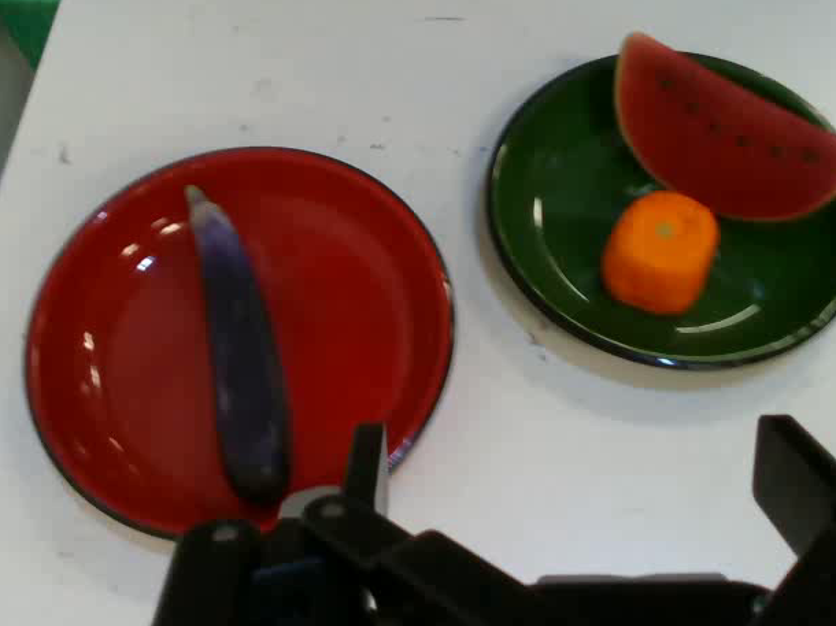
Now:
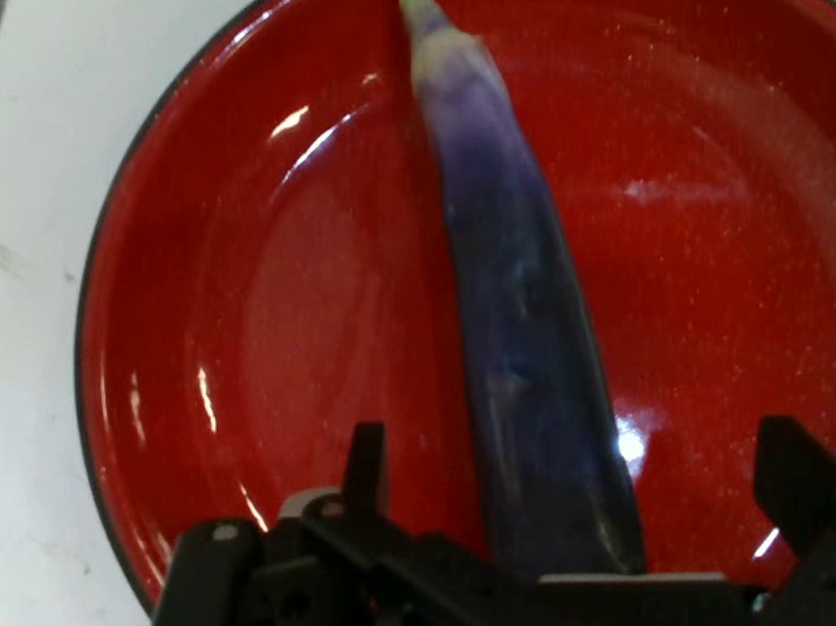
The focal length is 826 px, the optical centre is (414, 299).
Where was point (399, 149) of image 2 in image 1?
[193, 264]
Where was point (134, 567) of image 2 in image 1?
[50, 448]
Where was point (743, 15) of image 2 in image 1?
[343, 190]
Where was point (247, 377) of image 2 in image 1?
[112, 376]
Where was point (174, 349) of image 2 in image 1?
[75, 363]
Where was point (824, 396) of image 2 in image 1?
[391, 356]
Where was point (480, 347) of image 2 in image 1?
[217, 339]
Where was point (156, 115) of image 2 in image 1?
[67, 253]
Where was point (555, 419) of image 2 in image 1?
[247, 364]
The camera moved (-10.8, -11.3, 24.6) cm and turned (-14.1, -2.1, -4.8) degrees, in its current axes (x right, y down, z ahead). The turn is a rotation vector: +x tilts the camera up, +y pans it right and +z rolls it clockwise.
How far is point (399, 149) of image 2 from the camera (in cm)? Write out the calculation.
Same point in image 1: (193, 264)
Lens distortion: small
Without the rotation = (193, 264) rotated by (14.1, 2.1, 4.8) degrees = (229, 37)
Disparity in x = 229 - 399 = -170 px
Pixels from centre = 229 - 414 = -185 px
Depth = (focal length * move right - pixels from centre * move ahead) / disparity = (826 * (-10.8) - (-185) * 24.6) / (-170) = (-8920.8 - (-4551)) / (-170) = -4369.8 / (-170) = 25.7 cm
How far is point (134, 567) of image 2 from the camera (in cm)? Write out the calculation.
Same point in image 1: (50, 448)
Lens distortion: small
Without the rotation = (50, 448) rotated by (14.1, 2.1, 4.8) degrees = (86, 214)
Disparity in y = 214 - 567 = -353 px
Pixels from centre = 214 - 299 = -85 px
Depth = (focal length * move down - pixels from centre * move ahead) / disparity = (826 * (-11.3) - (-85) * 24.6) / (-353) = (-9333.8 - (-2091)) / (-353) = -7242.8 / (-353) = 20.5 cm
